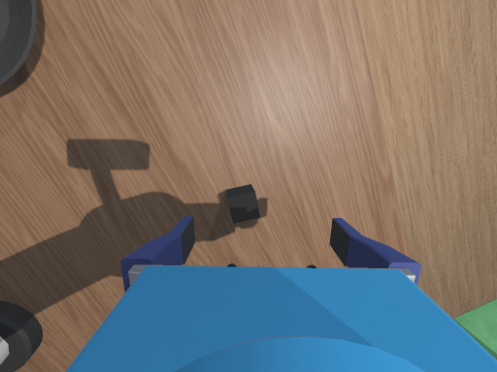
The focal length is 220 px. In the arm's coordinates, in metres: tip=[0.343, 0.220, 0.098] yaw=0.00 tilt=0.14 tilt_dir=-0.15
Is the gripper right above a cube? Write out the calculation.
Cube: at (243, 203)
Where the gripper would land: (249, 200)
Offset right in the image ≈ -0.007 m
Offset up in the image ≈ -0.004 m
Image right, in the arm's axes = (cos(yaw), sin(yaw)) = (cos(0.00), sin(0.00)) = (1.000, 0.000)
Image up, in the arm's axes = (-sin(yaw), cos(yaw)) = (0.000, 1.000)
Move = offset right × image right + offset up × image up = -0.007 × (1.000, 0.000) + (-0.004) × (0.000, 1.000) = (-0.007, -0.004) m
New position = tip + move = (0.343, 0.220) + (-0.007, -0.004) = (0.336, 0.216) m
Distance to move = √((-0.007)² + (-0.004)²) = 0.008 m
Lined up (within 0.02 m)? 0.008 < 0.02, so yes
